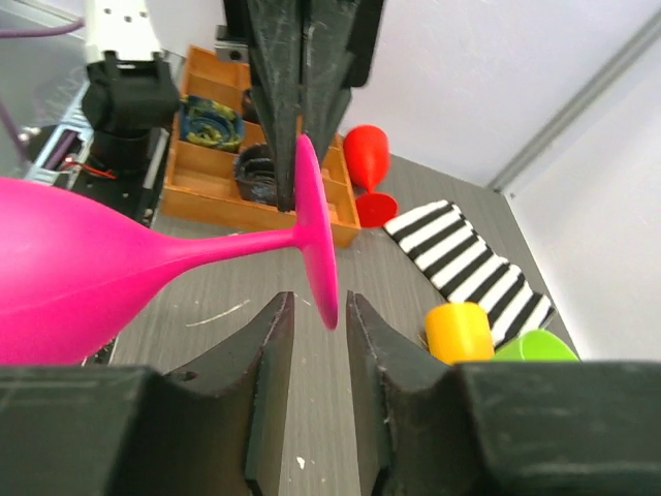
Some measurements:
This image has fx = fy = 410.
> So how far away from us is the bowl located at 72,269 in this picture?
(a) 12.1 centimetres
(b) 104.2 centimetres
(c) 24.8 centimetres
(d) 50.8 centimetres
a
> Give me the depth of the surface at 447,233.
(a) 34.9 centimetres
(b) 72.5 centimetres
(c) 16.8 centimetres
b
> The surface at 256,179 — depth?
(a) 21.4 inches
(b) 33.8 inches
a
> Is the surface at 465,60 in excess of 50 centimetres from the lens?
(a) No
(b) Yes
b
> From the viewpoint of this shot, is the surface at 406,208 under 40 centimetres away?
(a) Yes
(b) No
b
